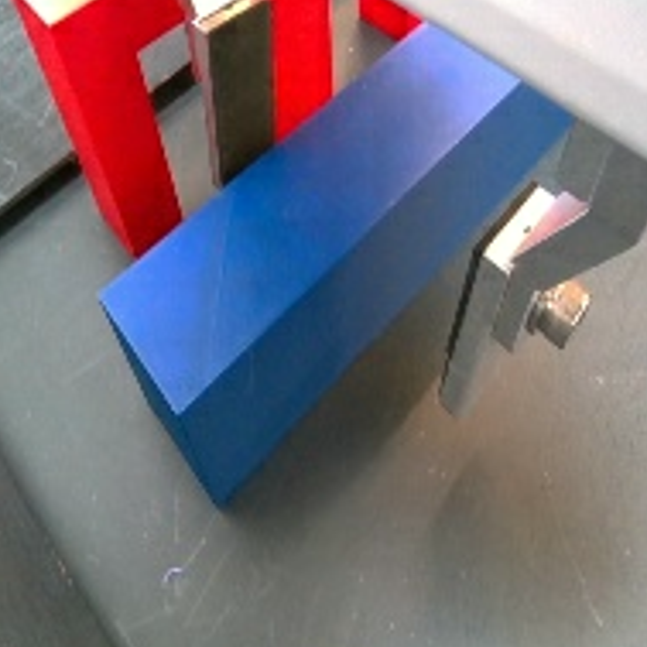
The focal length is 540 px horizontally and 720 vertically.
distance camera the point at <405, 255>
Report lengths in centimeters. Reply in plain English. Along the camera's viewing axis, the point at <405, 255> is 15.7cm out.
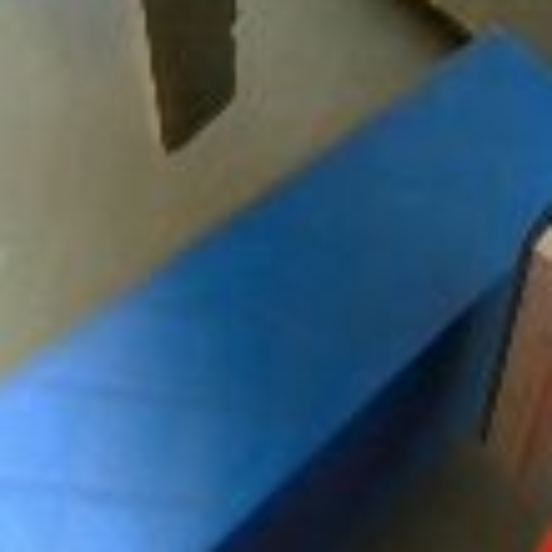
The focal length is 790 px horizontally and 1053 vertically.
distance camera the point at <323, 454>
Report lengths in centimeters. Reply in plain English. Along the camera's viewing axis, the point at <323, 454> is 11.7cm out.
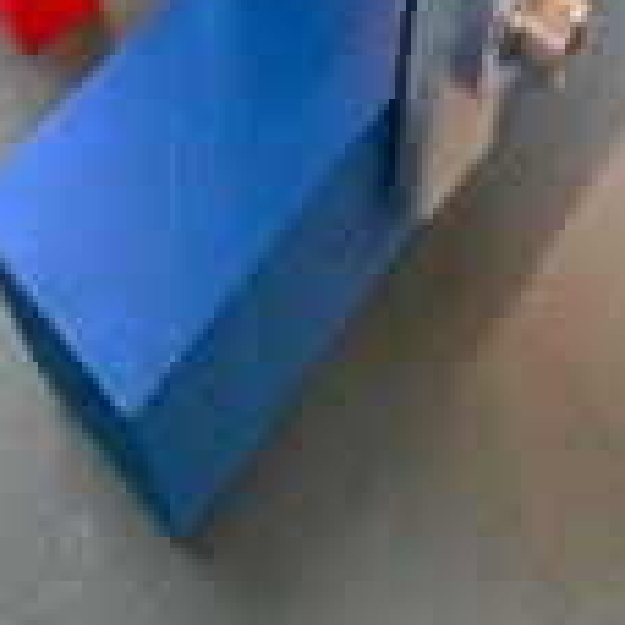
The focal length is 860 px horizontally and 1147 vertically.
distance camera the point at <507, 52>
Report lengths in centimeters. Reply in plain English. Along the camera's viewing axis, the point at <507, 52> is 12.7cm out.
